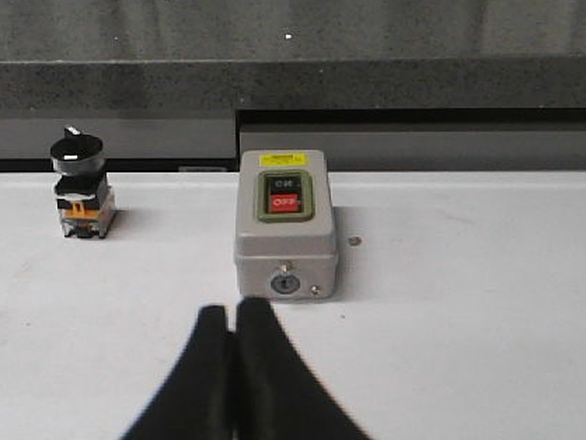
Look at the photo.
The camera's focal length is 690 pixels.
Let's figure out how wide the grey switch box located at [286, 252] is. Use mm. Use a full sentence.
Measured across, the grey switch box located at [286, 252] comes to 56 millimeters.
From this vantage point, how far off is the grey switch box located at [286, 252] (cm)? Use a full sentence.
Looking through the camera, the grey switch box located at [286, 252] is about 39.0 centimeters away.
